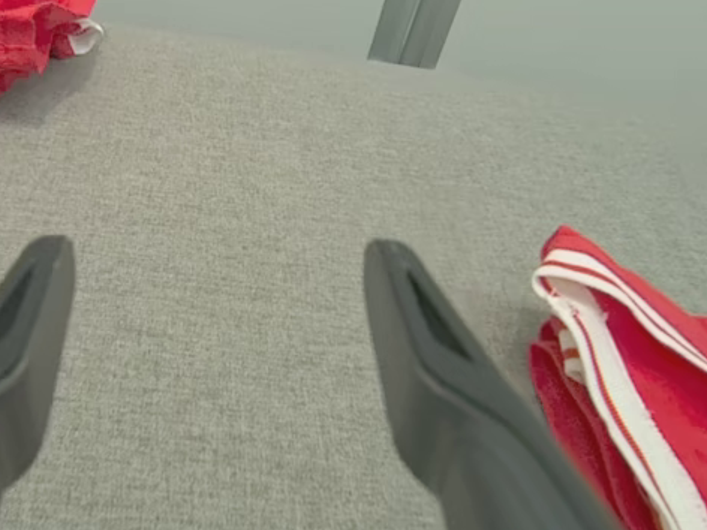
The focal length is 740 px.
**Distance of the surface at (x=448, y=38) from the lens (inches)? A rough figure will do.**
Approximately 31 inches.

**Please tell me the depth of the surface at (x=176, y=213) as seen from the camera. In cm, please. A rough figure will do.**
Close to 28 centimeters.

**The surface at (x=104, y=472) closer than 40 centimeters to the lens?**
yes

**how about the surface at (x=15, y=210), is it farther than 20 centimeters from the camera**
yes

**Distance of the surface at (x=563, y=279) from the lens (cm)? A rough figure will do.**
It's roughly 25 centimeters from the lens.

